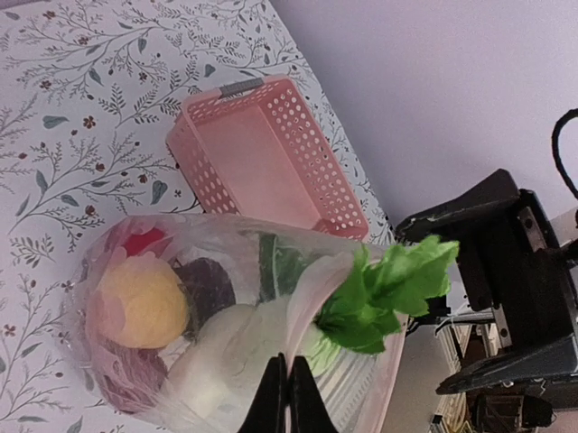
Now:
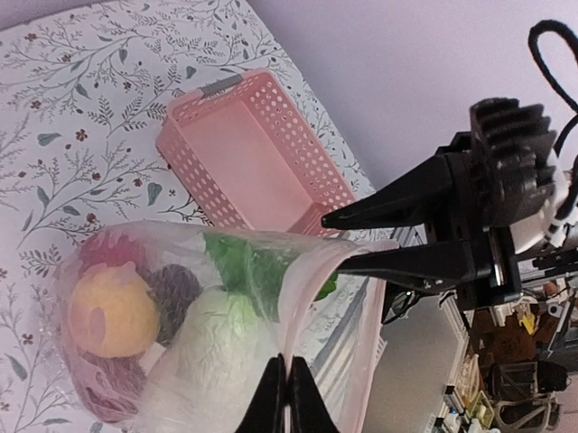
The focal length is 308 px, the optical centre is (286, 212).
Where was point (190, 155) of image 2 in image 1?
[201, 156]
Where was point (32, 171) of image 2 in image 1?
[34, 154]
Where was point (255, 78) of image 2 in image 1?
[274, 85]
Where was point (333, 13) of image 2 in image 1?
[359, 27]
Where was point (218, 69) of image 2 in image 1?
[237, 71]
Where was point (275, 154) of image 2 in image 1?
[287, 165]
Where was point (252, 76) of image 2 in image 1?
[272, 81]
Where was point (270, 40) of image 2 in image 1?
[292, 47]
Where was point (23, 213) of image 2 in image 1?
[18, 197]
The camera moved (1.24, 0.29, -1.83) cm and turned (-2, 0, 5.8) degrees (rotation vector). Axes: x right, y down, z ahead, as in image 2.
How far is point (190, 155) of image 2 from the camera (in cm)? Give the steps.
Same point in image 1: (201, 156)
Lens distortion: small
With the camera's turn undone = (201, 156) rotated by (2, 0, -5.8) degrees = (195, 154)
Shift in x = 195 - 190 = 5 px, too small to triangulate
Depth by eye: about 35.0 cm
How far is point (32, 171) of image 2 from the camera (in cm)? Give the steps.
Same point in image 1: (34, 154)
Lens distortion: too large to triangulate
Depth by eye: about 27.6 cm
